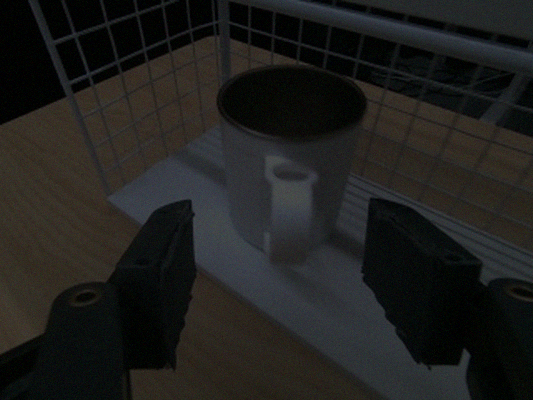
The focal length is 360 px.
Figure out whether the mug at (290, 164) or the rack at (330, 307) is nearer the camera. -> The mug.
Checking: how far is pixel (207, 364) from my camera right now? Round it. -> Around 22 cm.
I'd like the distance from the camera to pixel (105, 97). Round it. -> Around 44 cm.
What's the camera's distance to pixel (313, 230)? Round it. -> Around 24 cm.
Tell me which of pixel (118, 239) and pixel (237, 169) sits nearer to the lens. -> Pixel (237, 169).
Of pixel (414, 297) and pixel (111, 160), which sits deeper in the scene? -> Pixel (111, 160).
